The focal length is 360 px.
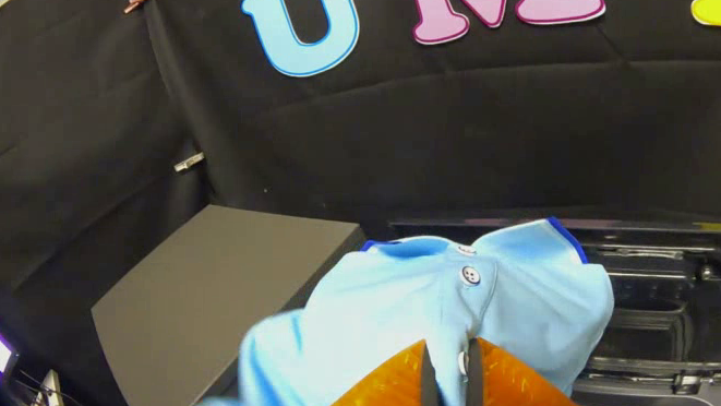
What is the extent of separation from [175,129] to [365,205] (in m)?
0.883

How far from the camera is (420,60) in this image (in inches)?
28.51

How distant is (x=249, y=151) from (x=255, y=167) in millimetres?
85

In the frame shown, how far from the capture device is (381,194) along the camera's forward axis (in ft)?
3.575

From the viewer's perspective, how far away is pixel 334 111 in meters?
0.960

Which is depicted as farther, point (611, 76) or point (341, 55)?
point (341, 55)

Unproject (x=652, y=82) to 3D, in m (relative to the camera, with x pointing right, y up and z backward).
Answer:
(0.536, 0.274, -0.475)

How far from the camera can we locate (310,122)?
3.398ft

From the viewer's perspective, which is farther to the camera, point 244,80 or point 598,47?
point 244,80

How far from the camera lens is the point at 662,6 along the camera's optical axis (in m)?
0.367

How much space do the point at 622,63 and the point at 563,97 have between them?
15.1cm

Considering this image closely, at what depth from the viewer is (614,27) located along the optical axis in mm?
455

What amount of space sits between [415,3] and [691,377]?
85.6 centimetres

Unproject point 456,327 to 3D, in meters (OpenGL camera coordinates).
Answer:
(0.038, -0.061, -0.139)

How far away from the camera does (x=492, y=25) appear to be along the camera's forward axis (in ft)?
1.923

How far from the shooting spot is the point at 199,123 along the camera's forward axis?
4.368 ft

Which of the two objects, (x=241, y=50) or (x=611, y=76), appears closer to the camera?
(x=611, y=76)
